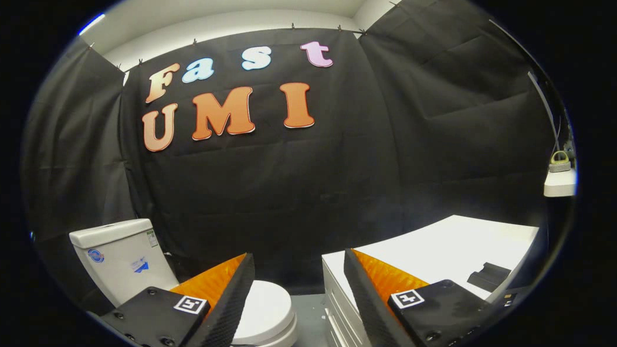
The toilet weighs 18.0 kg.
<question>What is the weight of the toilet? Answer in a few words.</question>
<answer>18.0 kg</answer>
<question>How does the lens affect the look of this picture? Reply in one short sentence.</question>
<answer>It is a wide fisheye view with dark, rounded edges.</answer>
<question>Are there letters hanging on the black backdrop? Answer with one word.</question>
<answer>Yes</answer>
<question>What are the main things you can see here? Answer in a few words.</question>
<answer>Toilet, white cabinet, black curtain, colourful letters, gripper fingers</answer>
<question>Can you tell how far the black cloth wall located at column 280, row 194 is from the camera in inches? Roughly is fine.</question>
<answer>Close to 44 inches.</answer>
